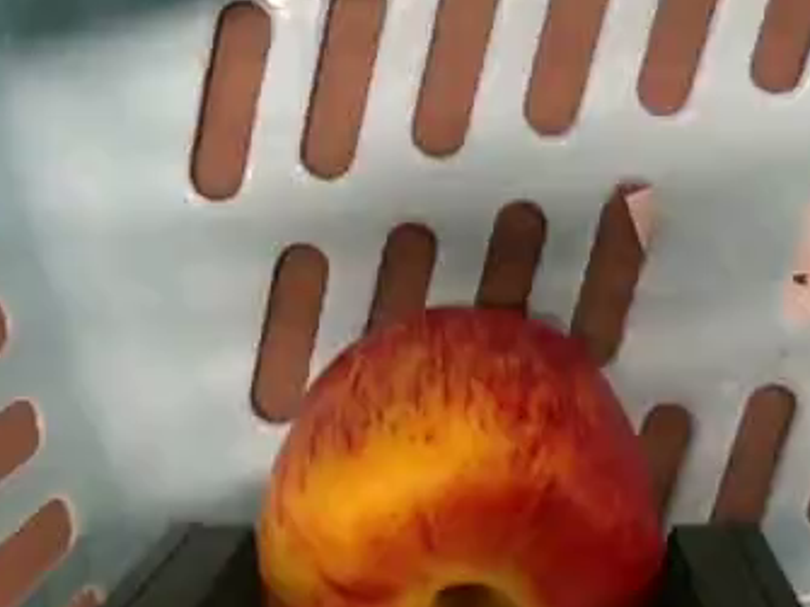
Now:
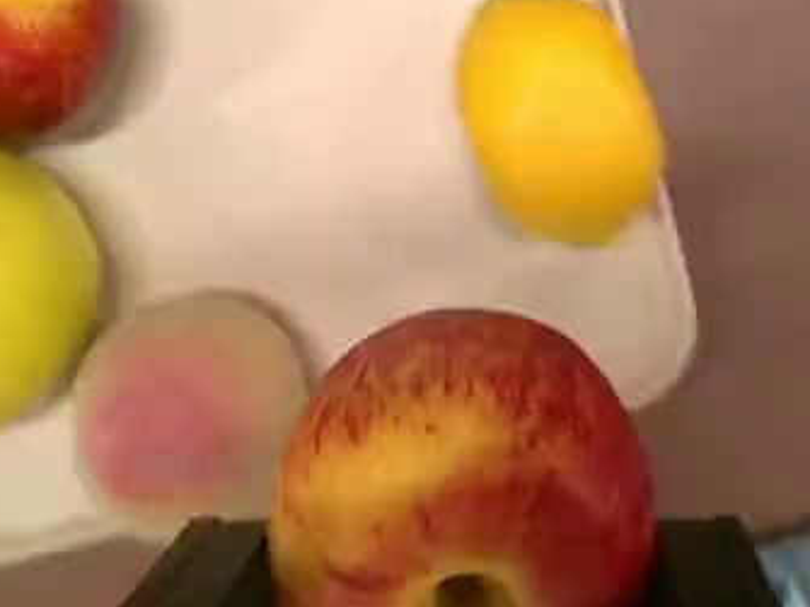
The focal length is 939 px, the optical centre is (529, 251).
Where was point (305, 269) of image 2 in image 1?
out of view
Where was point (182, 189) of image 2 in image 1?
out of view
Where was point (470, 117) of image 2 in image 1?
out of view
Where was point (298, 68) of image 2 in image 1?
out of view
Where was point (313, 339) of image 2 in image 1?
out of view
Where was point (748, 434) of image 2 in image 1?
out of view
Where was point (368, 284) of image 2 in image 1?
out of view
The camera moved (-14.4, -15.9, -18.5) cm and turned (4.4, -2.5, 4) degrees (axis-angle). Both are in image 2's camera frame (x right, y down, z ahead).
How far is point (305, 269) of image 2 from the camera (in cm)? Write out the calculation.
Match in image 1: out of view, so can't triangulate
Depth by eye ≈ 34.9 cm
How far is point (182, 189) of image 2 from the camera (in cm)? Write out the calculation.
Match in image 1: out of view, so can't triangulate
Depth by eye ≈ 34.5 cm
